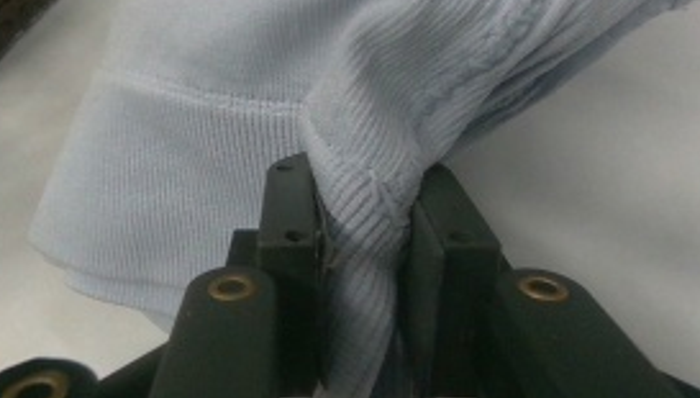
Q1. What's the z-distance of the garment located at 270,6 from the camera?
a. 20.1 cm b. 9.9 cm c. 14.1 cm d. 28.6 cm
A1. b. 9.9 cm

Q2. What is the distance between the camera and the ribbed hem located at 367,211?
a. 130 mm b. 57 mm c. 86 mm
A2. c. 86 mm

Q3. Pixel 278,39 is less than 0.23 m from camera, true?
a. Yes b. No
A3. a. Yes

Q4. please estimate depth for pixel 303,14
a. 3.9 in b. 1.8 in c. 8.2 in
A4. a. 3.9 in

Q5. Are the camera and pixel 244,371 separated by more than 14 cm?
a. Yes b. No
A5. b. No

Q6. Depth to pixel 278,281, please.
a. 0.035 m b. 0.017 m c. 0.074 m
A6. c. 0.074 m

